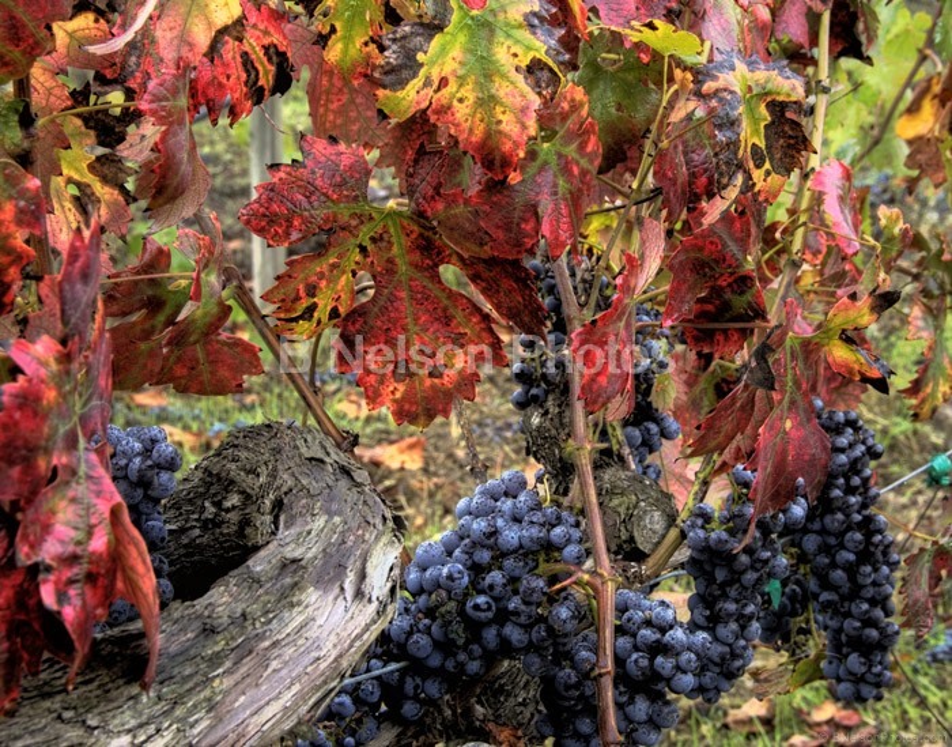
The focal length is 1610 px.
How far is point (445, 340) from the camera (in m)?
0.83
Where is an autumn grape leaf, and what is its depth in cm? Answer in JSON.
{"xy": [400, 286], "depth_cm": 83.0}
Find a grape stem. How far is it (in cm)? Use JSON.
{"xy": [593, 524], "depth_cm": 83.3}
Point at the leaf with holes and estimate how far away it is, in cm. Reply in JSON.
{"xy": [414, 328], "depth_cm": 83.3}
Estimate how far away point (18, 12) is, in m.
0.71
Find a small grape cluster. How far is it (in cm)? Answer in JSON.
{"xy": [852, 563], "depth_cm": 98.4}
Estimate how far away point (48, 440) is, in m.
0.61
